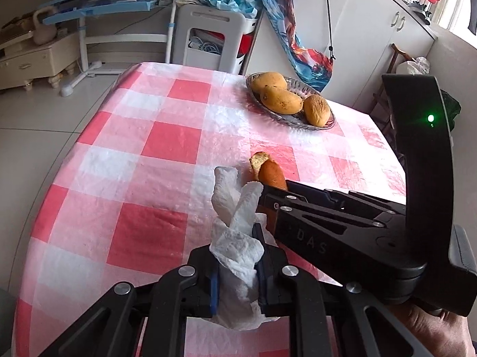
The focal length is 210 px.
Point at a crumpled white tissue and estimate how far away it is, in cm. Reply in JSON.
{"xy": [236, 208], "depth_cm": 10.4}
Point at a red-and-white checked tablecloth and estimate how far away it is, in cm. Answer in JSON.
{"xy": [164, 140], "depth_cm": 20.9}
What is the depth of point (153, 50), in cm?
111.0
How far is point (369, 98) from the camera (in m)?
1.164
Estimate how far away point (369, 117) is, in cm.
39.1
